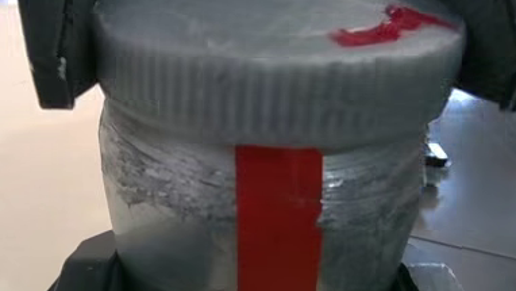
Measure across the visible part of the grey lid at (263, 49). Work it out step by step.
True size ≈ 4.2 cm
Edge pixels: (97, 44), (459, 57)
Size in pixels = √((459 − 97)² + (57 − 44)²) = 362 px
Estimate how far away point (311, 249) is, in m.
0.062
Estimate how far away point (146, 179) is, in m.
0.064
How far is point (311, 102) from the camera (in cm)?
5.4
